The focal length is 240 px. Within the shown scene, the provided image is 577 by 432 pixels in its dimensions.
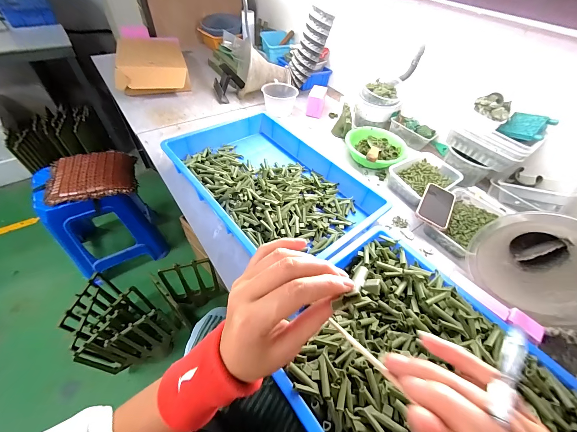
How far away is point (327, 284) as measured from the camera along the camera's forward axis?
0.180 m

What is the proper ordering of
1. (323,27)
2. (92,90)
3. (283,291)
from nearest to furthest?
(283,291) → (323,27) → (92,90)

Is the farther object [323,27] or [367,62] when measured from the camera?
[367,62]

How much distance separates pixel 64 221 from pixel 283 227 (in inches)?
36.56

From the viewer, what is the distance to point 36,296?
1255 millimetres

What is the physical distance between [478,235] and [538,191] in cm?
35.2

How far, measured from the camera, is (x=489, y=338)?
401mm

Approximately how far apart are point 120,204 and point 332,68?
1.180 meters

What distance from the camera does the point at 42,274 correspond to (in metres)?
1.274

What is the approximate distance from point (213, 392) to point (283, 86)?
109.3 cm

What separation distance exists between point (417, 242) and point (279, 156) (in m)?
0.533

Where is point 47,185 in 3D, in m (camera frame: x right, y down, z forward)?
(-0.926, -0.117, 0.938)

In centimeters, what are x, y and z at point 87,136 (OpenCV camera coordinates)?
(-124.5, -49.1, 150.9)

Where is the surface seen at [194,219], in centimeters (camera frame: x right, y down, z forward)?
(-23.4, 1.0, 60.8)

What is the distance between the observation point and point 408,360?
0.162m

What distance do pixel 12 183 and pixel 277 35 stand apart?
5.992 feet

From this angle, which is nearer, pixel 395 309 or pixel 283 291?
pixel 283 291

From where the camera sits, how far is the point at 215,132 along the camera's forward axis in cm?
78.3

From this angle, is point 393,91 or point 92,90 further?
point 92,90

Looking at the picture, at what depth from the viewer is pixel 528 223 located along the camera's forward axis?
51.0cm

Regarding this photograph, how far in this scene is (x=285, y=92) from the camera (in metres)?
1.068

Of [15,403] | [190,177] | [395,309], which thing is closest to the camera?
[395,309]

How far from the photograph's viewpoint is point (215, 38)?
1361 millimetres
